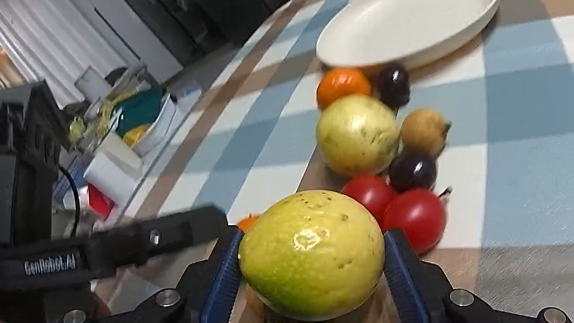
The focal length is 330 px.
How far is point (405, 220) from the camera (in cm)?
14.1
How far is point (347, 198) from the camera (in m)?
0.12
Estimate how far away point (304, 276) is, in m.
0.10
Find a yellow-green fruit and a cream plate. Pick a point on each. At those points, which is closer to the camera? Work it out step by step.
Yellow-green fruit: pixel (311, 256), depth ≈ 10.1 cm
Cream plate: pixel (421, 15), depth ≈ 30.5 cm
Comparison: 10.1 < 30.5
Closer to the camera: yellow-green fruit
